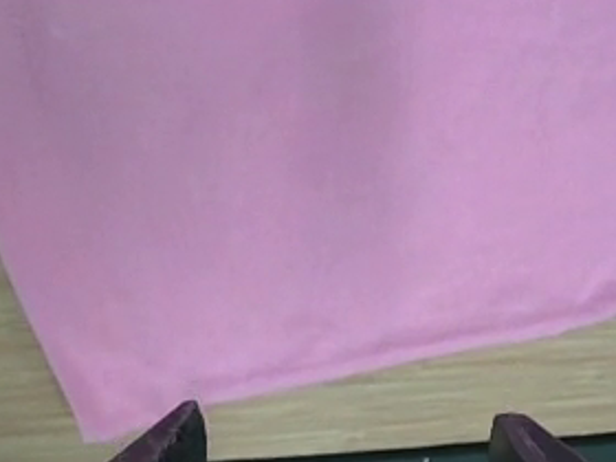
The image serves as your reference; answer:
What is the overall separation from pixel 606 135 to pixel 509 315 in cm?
5.9

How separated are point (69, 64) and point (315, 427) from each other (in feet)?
0.412

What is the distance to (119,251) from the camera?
23.7 cm

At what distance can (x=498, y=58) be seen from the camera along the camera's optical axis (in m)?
0.226

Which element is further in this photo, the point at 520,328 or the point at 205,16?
the point at 520,328

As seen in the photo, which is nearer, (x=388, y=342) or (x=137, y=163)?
(x=137, y=163)

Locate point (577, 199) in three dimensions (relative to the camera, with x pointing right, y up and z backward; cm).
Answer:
(7.7, 0.9, -24.3)

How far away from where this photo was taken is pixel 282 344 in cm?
25.2

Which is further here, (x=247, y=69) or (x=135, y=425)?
(x=135, y=425)

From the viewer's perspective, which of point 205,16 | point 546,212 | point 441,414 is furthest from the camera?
point 441,414

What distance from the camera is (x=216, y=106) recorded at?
22.5cm

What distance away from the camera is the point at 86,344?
24.6 centimetres

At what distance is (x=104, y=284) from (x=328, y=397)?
74 millimetres

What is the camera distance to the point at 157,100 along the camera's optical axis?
223mm

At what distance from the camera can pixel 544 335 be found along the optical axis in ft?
0.850

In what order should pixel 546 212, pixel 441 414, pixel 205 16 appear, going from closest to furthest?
1. pixel 205 16
2. pixel 546 212
3. pixel 441 414

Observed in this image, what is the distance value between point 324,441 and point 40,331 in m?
0.090

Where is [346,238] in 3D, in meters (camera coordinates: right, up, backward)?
(0.011, -0.003, -0.241)

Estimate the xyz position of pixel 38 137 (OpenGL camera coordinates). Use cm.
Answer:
(-6.7, 2.3, -22.4)

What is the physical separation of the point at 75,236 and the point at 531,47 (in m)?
0.129

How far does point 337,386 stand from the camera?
25.9cm

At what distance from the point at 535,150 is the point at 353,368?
8.3 cm

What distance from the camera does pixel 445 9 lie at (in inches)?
8.69
